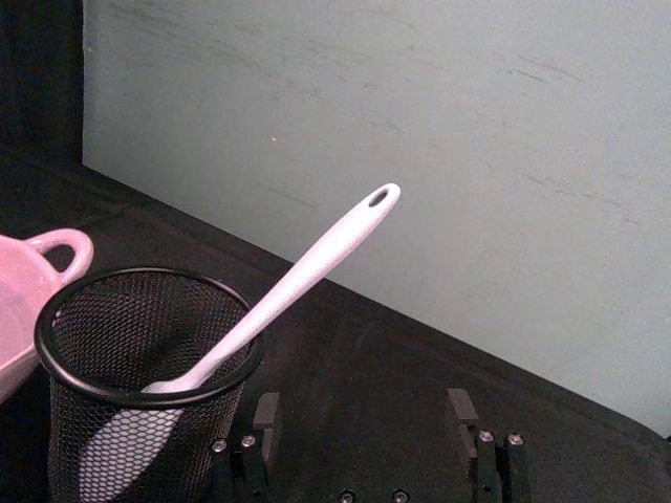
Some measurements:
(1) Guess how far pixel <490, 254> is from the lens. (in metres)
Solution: about 0.704m
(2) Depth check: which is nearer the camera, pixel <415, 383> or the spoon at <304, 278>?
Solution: the spoon at <304, 278>
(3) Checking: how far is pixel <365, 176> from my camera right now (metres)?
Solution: about 0.718m
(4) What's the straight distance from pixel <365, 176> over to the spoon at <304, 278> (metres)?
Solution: about 0.555m
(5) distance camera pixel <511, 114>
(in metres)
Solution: about 0.605m
